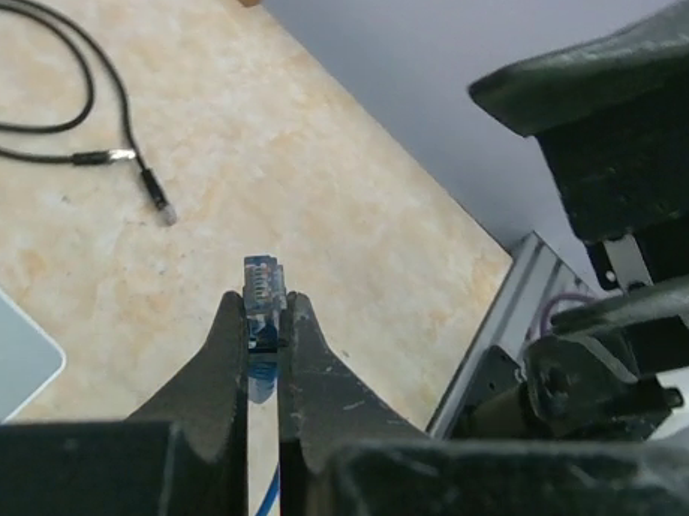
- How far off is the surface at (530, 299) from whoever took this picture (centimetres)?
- 70.3 cm
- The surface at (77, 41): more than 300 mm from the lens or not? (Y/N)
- Y
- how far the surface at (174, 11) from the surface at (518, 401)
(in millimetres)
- 469 mm
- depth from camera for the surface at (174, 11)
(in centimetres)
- 61.1 cm
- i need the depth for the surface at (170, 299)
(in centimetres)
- 43.6 cm
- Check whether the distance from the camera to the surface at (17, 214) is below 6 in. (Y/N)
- N
